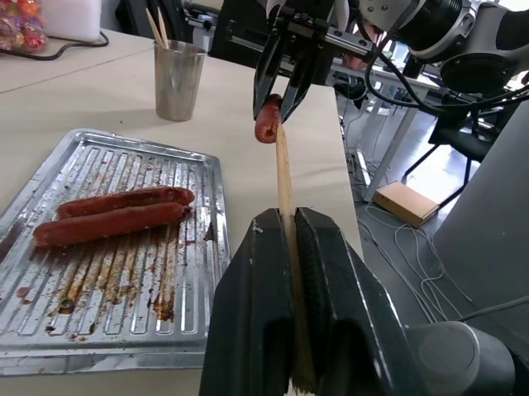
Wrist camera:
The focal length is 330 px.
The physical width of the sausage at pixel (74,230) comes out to 0.015 m.
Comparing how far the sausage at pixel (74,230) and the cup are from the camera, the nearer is the sausage.
